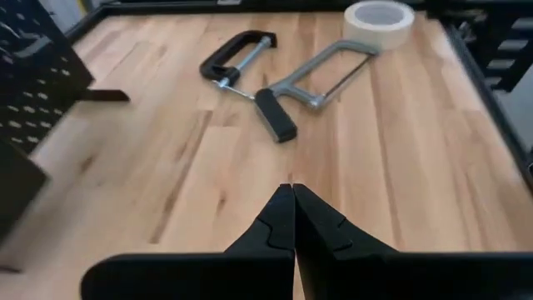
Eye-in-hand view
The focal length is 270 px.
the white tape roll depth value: 48.0cm
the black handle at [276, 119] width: 2.9cm
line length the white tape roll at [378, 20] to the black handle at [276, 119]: 30.2cm
